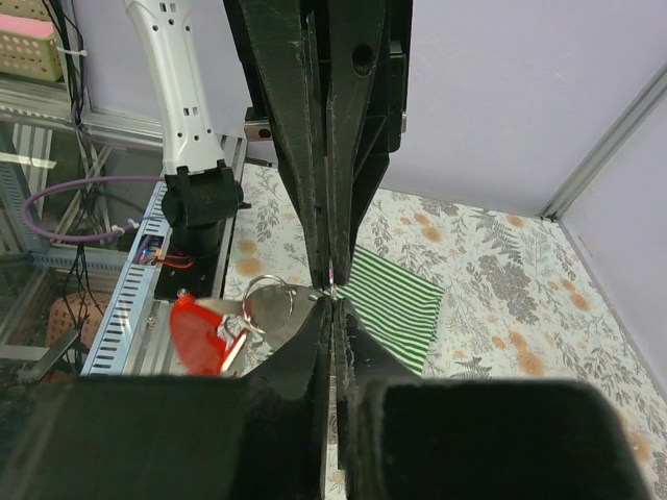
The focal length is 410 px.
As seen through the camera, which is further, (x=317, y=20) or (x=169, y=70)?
(x=169, y=70)

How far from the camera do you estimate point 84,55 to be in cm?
66.5

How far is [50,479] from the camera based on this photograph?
3.0 centimetres

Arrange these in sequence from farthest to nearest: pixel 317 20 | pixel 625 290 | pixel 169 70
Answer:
pixel 625 290 > pixel 169 70 > pixel 317 20

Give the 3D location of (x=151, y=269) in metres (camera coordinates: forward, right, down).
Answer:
(0.551, -0.251, 0.020)

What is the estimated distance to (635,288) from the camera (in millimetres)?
757

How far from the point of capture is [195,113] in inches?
18.17

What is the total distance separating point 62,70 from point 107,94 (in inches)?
2.87

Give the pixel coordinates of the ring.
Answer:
(262, 297)

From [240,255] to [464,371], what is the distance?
0.366m

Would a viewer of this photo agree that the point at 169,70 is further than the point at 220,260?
No

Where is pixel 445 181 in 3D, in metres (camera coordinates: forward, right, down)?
(0.911, 0.242, -0.163)

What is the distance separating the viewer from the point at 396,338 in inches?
22.43

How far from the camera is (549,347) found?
65.6 cm

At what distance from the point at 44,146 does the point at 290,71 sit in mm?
728

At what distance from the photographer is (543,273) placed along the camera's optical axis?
78.3 cm

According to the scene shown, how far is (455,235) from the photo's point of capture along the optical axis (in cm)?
78.6

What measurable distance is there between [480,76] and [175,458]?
82.8 centimetres
